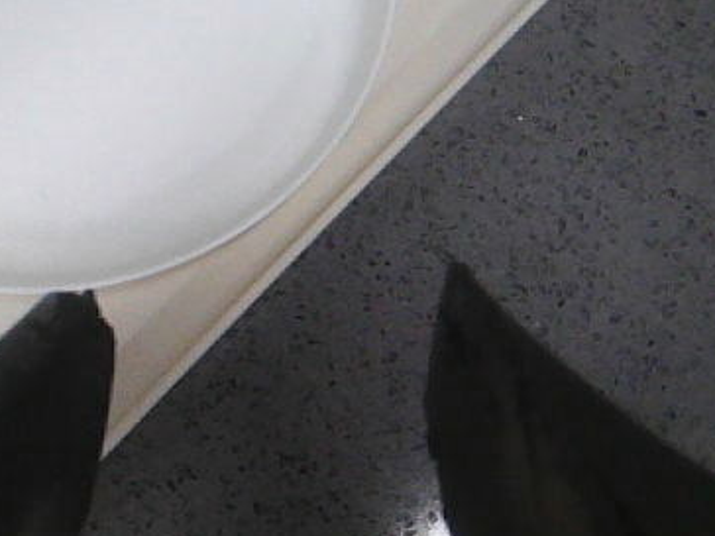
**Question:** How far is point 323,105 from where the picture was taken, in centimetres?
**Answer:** Somewhere near 25.6 centimetres.

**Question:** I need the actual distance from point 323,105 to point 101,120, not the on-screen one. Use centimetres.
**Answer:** I get 6.1 centimetres.

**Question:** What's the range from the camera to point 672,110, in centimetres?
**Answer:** The camera is 27.3 centimetres from point 672,110.

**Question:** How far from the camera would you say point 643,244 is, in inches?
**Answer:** 10.4 inches from the camera.

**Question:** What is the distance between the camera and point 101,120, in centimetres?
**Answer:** Close to 25.7 centimetres.

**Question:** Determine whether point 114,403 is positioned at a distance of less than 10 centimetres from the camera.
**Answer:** No.

